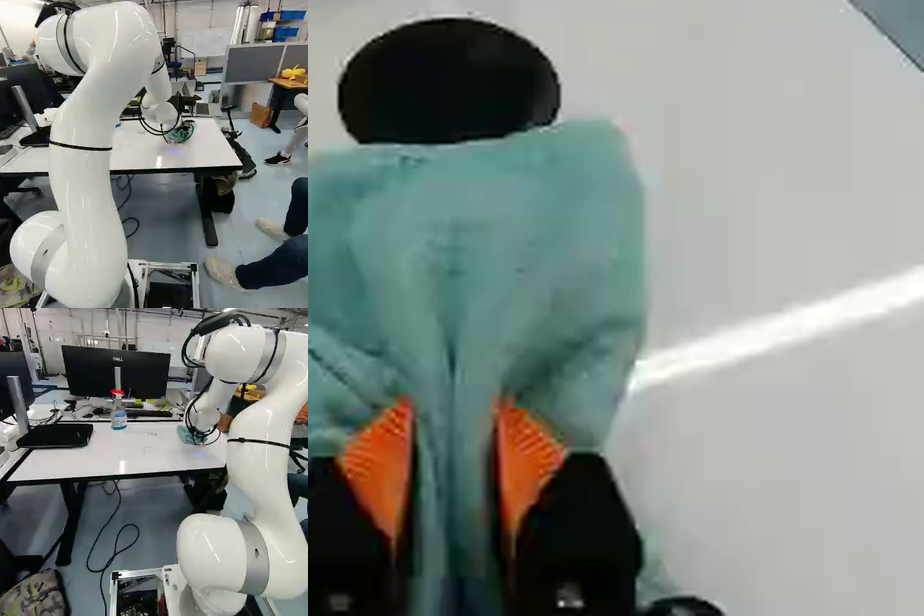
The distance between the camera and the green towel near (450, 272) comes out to 176 mm.
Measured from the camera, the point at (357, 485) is 129 mm away.
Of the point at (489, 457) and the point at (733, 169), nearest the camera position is the point at (489, 457).
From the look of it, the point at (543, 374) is 177 mm from the camera.
